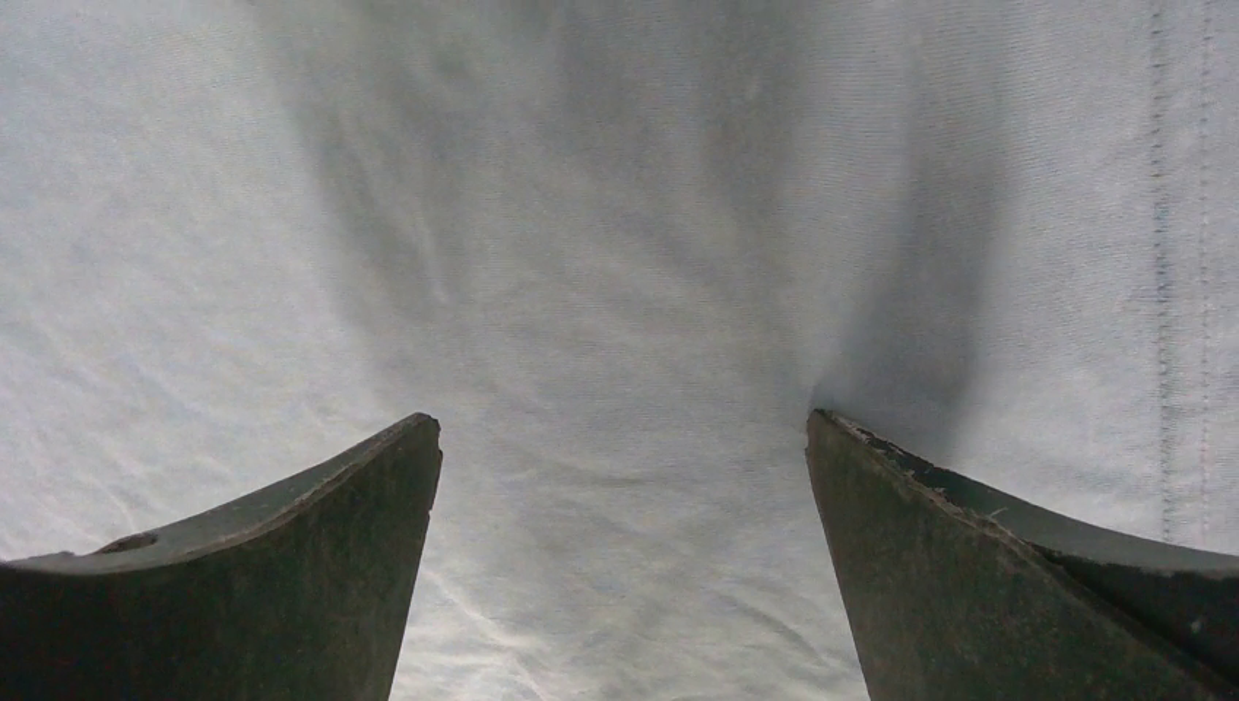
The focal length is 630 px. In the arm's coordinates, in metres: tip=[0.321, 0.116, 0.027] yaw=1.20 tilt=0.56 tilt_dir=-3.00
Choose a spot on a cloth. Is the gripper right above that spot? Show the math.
Cloth: at (608, 230)
Spot straight below the gripper: (641, 395)
Offset right in the picture ≈ -0.008 m
Offset up in the picture ≈ 0.043 m
Picture right, in the arm's axes = (cos(yaw), sin(yaw)) = (cos(1.20), sin(1.20)) = (0.362, 0.932)
Picture up, in the arm's axes = (-sin(yaw), cos(yaw)) = (-0.932, 0.362)
Move = offset right × picture right + offset up × picture up = -0.008 × (0.362, 0.932) + 0.043 × (-0.932, 0.362) = (-0.043, 0.008) m
New position = tip + move = (0.321, 0.116) + (-0.043, 0.008) = (0.278, 0.124) m
Length of the move = √((-0.043)² + 0.008²) = 0.044 m
Lined up (within 0.02 m)? 0.044 ≥ 0.02, so no
